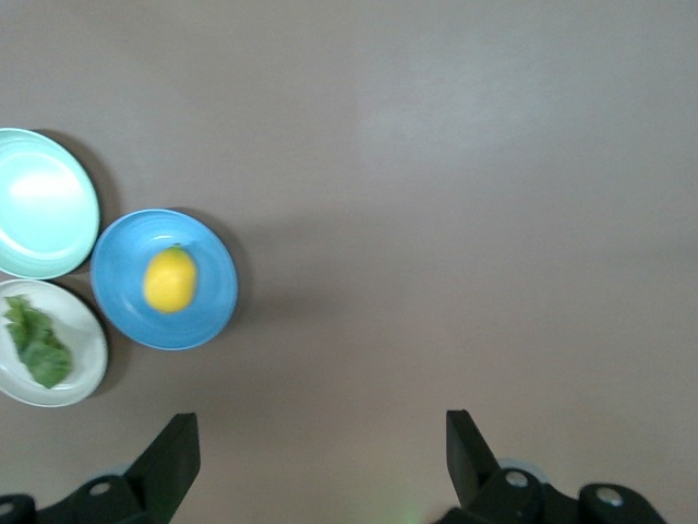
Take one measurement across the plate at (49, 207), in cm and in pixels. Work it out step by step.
Actual span ≈ 18.6 cm
Edge pixels: (49, 139), (49, 277)
Apparent span = 277 - 139 = 138 px
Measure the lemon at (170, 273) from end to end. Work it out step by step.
Actual span ≈ 8.4 cm
Edge pixels: (170, 247), (170, 312)
Apparent span = 312 - 247 = 65 px
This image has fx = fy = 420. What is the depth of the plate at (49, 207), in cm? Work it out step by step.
Distance from the camera = focal length · actual span / apparent span = 420 · 18.6 / 138 = 56.6 cm
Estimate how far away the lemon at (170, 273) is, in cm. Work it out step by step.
Distance from the camera = focal length · actual span / apparent span = 420 · 8.4 / 65 = 54.3 cm
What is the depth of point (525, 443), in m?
0.619
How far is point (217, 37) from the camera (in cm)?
51.0
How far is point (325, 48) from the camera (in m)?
0.506
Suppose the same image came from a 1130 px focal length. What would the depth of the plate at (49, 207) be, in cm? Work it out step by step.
Distance from the camera = focal length · actual span / apparent span = 1130 · 18.6 / 138 = 152.3 cm
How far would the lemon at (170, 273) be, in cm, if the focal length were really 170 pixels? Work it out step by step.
Distance from the camera = focal length · actual span / apparent span = 170 · 8.4 / 65 = 22.0 cm
